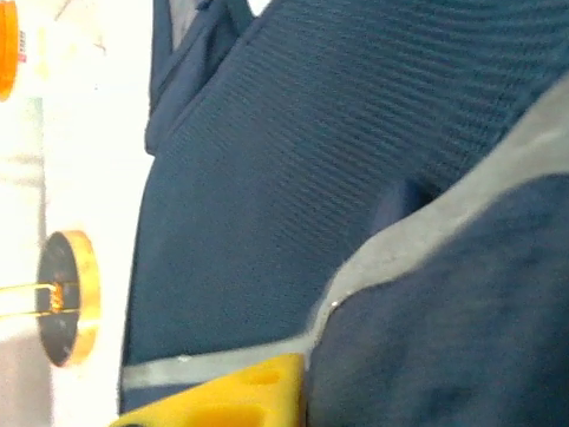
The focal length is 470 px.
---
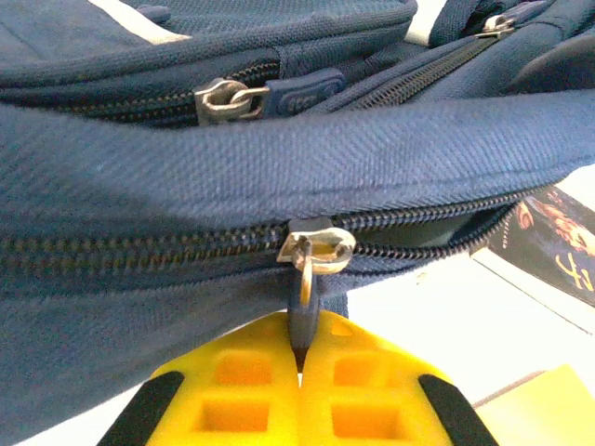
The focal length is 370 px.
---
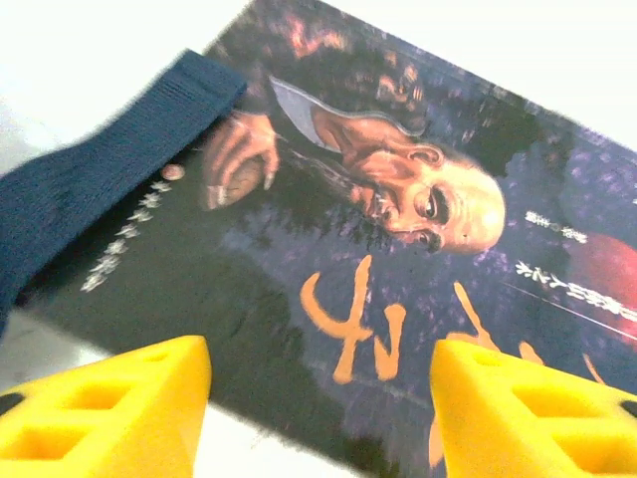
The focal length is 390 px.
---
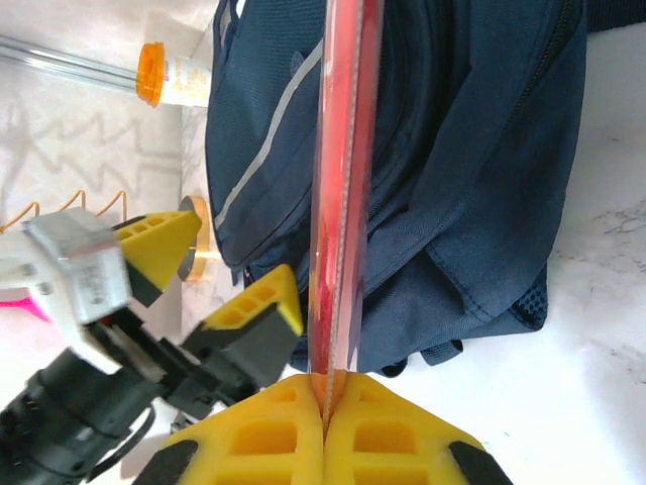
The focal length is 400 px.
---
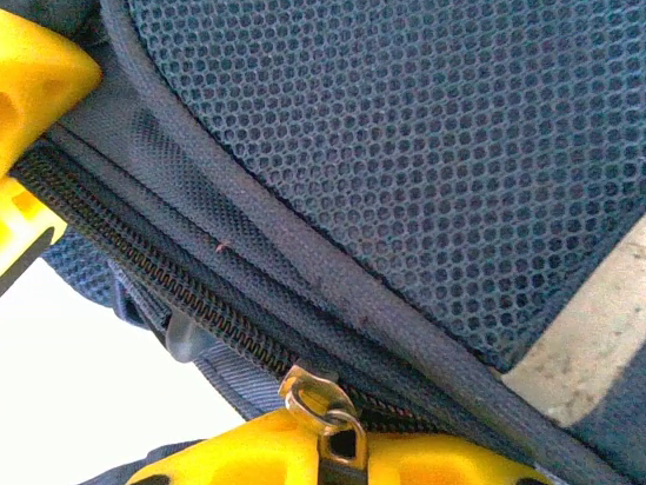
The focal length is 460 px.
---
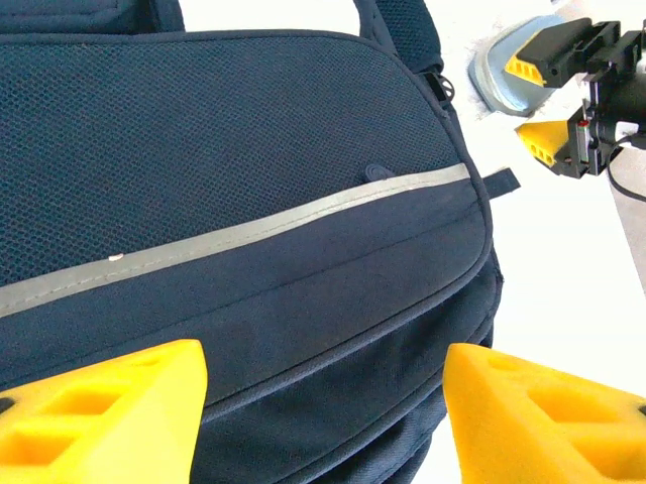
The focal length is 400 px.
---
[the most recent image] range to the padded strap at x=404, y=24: 284 mm.
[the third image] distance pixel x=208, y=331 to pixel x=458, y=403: 70 mm.
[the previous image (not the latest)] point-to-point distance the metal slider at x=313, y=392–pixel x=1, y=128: 75 mm.
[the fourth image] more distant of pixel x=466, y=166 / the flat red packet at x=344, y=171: Pixel x=466, y=166.
